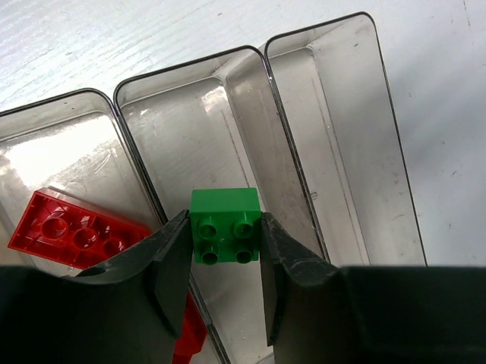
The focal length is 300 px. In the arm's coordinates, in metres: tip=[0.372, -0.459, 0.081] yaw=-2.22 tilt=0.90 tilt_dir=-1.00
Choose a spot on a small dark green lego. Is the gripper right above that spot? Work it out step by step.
Small dark green lego: pixel (225, 215)
Spot straight below the gripper: (226, 218)
Offset right in the picture ≈ -0.007 m
Offset up in the picture ≈ 0.005 m
Picture right, in the arm's axes = (cos(yaw), sin(yaw)) = (cos(-2.22), sin(-2.22)) = (-0.605, -0.797)
Picture up, in the arm's axes = (-sin(yaw), cos(yaw)) = (0.797, -0.605)
Move = offset right × picture right + offset up × picture up = -0.007 × (-0.605, -0.797) + 0.005 × (0.797, -0.605) = (0.008, 0.003) m
Goal = tip + move = (0.372, -0.459) + (0.008, 0.003) = (0.380, -0.456) m
Distance to move = √(0.008² + 0.003²) = 0.009 m
Lined up (within 0.02 m)? 0.009 < 0.02, so yes
